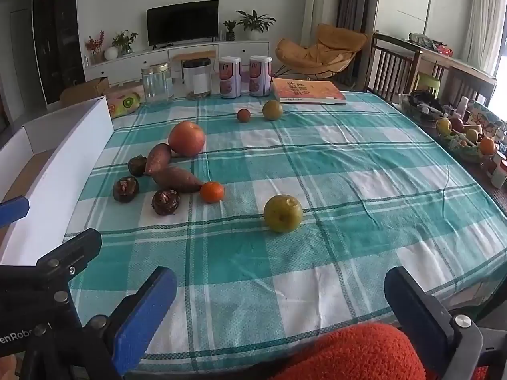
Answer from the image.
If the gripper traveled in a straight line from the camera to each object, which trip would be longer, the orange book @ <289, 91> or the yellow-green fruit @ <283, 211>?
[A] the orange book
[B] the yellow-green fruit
A

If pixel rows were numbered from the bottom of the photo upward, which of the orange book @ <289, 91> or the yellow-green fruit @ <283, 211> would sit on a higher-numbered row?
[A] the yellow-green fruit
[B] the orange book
B

